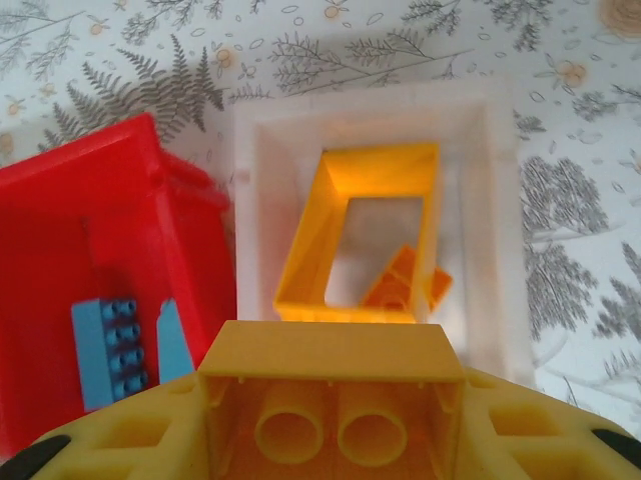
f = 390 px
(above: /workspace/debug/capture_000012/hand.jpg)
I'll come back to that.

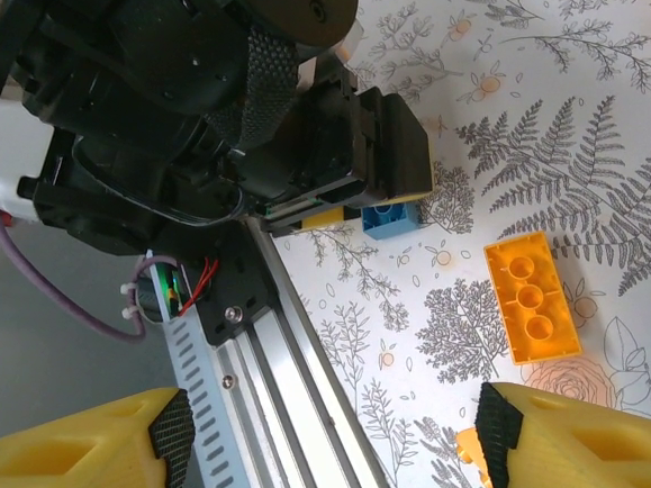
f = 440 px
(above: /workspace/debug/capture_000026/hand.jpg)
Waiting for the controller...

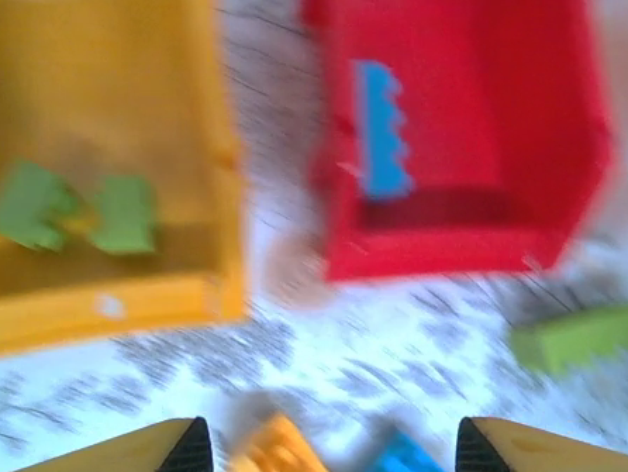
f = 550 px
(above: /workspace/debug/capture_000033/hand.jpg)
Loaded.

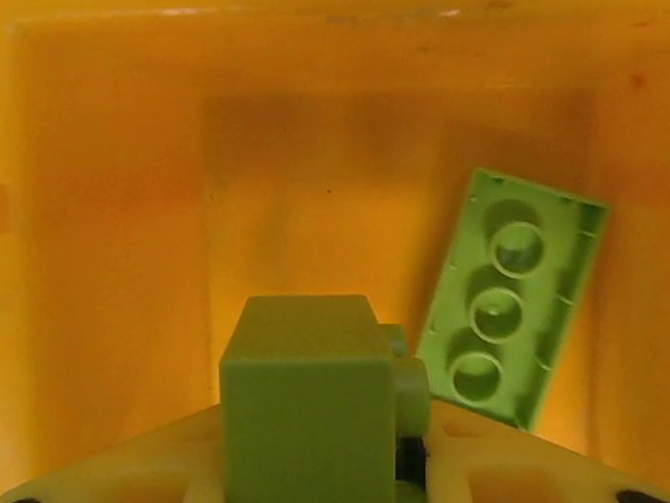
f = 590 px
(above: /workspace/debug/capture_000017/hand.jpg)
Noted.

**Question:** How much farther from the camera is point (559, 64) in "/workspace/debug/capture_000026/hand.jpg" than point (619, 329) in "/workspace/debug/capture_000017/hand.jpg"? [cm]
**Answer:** 13.4 centimeters.

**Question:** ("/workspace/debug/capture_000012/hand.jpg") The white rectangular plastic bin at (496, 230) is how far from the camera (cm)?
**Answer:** Roughly 15.6 centimeters.

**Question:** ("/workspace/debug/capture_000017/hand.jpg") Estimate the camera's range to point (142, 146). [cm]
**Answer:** Roughly 11.2 centimeters.

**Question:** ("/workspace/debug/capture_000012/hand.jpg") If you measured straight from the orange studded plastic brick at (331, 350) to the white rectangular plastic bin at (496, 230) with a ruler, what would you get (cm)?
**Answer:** Roughly 10.9 centimeters.

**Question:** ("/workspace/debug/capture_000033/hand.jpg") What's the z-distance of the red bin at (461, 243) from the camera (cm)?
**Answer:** Roughly 24.4 centimeters.

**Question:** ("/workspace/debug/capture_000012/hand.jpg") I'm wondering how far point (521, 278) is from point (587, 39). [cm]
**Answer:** Roughly 17.2 centimeters.

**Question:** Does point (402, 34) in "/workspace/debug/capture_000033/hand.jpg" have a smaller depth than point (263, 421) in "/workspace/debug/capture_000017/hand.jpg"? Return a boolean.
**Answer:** False

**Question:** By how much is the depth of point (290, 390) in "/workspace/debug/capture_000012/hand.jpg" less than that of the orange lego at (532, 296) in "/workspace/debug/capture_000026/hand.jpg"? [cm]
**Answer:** 15.0 centimeters.

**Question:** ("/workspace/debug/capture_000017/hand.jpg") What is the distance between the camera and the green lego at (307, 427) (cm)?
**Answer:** Roughly 6.4 centimeters.

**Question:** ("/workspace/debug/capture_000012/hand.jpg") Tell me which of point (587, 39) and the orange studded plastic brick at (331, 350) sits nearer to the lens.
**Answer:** The orange studded plastic brick at (331, 350).

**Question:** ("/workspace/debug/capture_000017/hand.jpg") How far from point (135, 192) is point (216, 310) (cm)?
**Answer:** Roughly 5.4 centimeters.

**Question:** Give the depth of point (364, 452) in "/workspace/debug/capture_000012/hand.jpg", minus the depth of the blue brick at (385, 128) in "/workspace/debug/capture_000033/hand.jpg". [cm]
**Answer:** -18.2 centimeters.

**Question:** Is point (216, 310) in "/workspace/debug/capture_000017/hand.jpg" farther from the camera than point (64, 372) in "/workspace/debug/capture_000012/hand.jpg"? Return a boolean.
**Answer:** False

